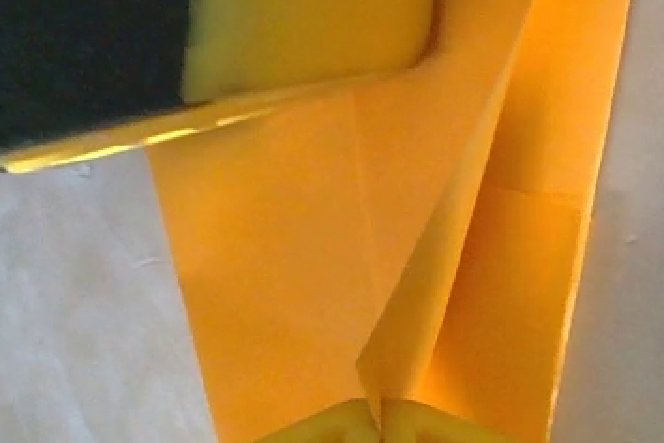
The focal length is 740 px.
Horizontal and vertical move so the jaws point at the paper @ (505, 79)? 1.7 cm right, then 4.0 cm up
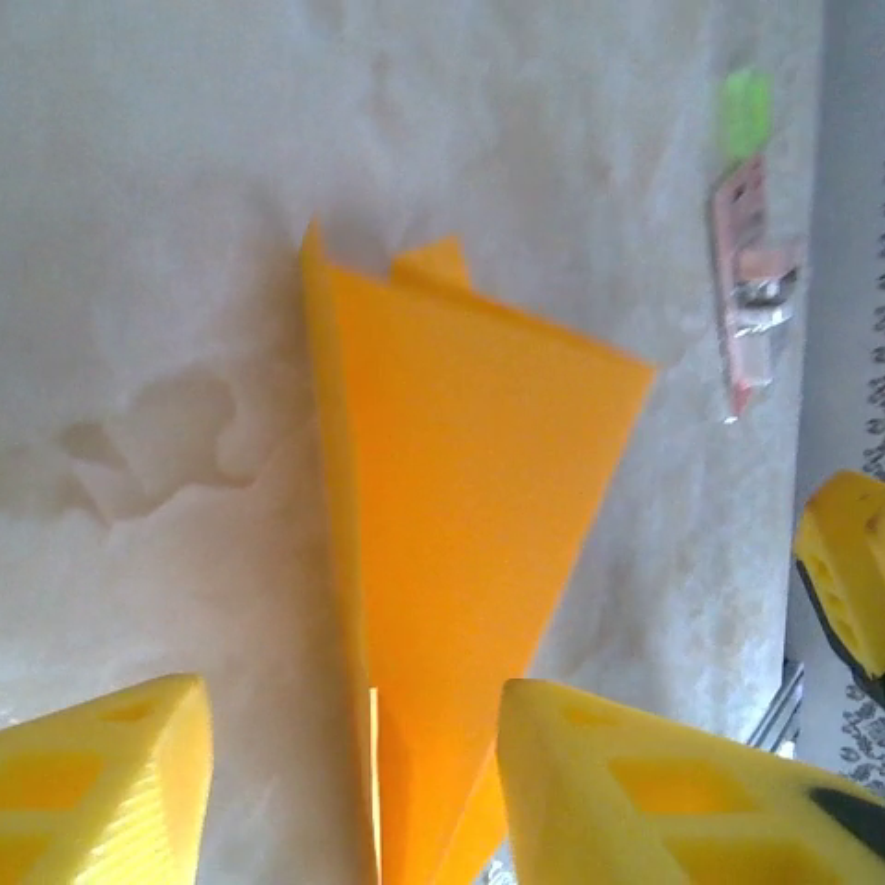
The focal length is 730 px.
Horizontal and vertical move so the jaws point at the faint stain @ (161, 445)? 3.9 cm left, then 0.9 cm up
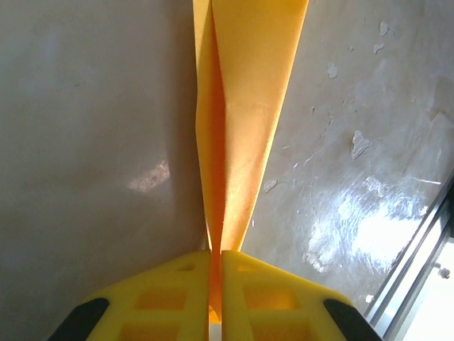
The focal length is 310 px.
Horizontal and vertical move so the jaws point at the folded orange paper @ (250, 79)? 1.0 cm right, then 5.1 cm up
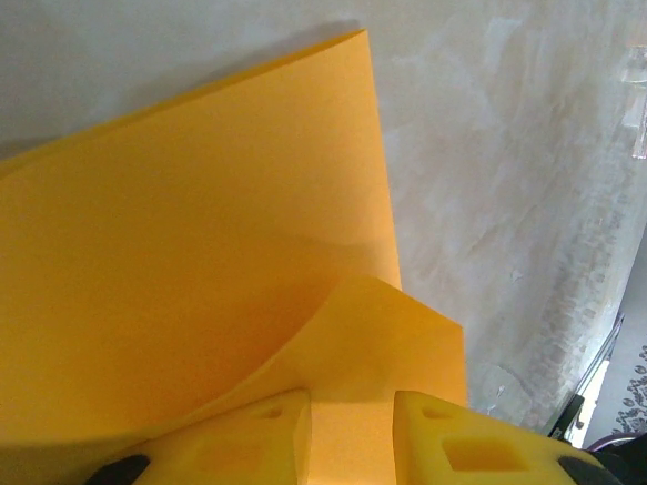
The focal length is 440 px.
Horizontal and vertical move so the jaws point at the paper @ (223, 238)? 2.0 cm left, then 4.5 cm up
